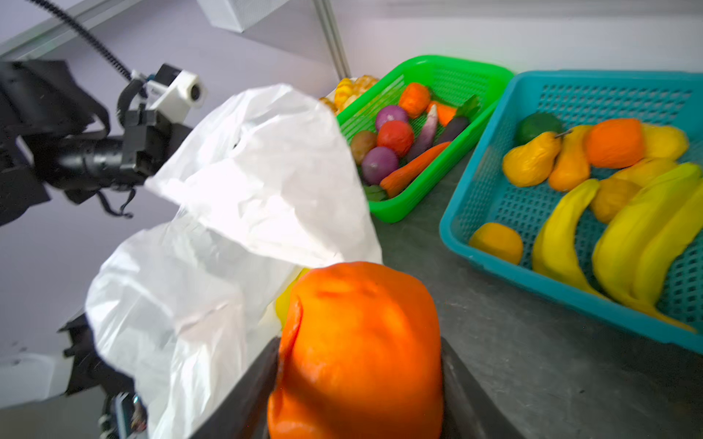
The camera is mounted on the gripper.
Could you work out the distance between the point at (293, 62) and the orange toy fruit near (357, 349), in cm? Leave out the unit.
76.7

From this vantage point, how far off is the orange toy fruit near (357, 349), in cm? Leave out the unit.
7.0

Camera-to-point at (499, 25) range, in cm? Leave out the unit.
43.9

